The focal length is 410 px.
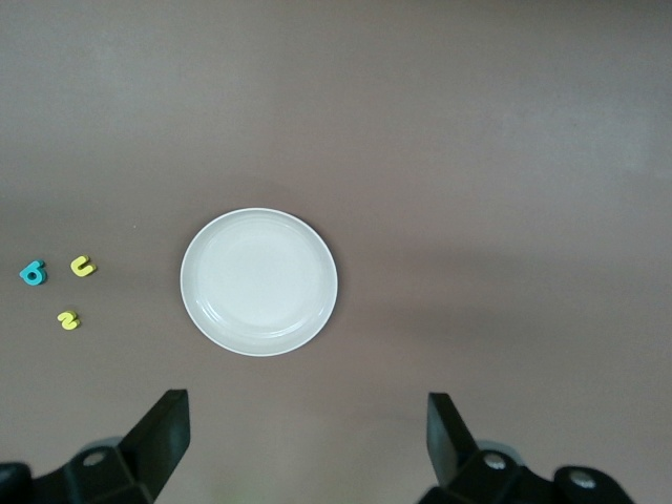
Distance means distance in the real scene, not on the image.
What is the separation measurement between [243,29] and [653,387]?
0.76m

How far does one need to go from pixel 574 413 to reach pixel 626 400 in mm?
79

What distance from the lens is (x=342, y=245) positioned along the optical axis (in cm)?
53.4

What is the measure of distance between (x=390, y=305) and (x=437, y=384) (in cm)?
14.4

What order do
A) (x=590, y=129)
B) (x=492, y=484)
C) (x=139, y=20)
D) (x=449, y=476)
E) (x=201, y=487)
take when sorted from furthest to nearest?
(x=201, y=487) > (x=590, y=129) > (x=139, y=20) > (x=449, y=476) > (x=492, y=484)

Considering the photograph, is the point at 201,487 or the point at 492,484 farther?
the point at 201,487

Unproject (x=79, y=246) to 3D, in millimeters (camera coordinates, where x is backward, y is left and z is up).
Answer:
(-521, 336, 10)

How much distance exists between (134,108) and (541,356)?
63.4 centimetres

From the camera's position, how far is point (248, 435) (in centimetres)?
59.9

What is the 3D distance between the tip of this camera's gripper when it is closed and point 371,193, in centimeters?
38.4

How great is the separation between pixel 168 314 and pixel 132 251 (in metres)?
0.10

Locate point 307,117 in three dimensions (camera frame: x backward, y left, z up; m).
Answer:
(-0.493, 0.038, 0.166)

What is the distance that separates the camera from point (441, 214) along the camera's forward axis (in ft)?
1.73

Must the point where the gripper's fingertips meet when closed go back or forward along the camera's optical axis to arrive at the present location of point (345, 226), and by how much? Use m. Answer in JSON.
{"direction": "forward", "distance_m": 0.364}

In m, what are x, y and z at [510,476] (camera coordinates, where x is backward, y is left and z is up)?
(-0.098, -0.042, -0.054)

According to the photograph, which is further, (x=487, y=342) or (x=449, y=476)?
(x=487, y=342)

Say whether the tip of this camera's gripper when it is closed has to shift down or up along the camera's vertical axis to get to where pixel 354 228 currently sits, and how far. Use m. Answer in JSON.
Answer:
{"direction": "up", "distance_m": 0.093}

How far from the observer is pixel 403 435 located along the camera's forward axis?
0.61 m

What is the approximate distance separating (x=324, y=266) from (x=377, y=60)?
0.26 m

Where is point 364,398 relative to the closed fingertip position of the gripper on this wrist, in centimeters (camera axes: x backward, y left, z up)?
(-42.6, -4.9, -15.1)

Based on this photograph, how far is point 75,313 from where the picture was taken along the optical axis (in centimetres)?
54.2

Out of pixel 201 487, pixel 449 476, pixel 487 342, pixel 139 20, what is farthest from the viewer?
pixel 201 487

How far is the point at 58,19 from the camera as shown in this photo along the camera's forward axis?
45.8 centimetres

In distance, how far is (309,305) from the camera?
0.55 m

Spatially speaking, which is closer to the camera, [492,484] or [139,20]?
[492,484]

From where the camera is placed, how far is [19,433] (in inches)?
23.03

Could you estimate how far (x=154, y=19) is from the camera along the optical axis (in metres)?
0.46
